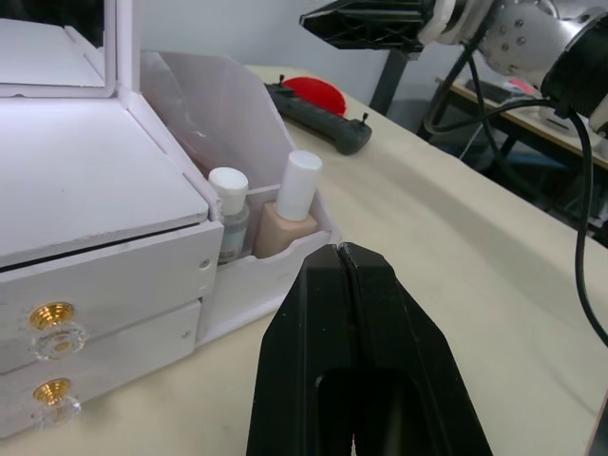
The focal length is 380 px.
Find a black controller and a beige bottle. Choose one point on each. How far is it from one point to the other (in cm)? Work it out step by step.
Black controller: pixel (349, 135), depth: about 54.2 cm
Beige bottle: pixel (286, 220), depth: about 26.7 cm
Gap across the image: about 14.9 cm
Depth gap = 54.2 - 26.7 = 27.5 cm
Total distance = sqrt(gap across the image^2 + depth gap^2) = sqrt(14.9^2 + 27.5^2) = 31.3 cm
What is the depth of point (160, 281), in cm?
17.9
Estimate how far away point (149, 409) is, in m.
0.21
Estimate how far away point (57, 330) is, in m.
0.15
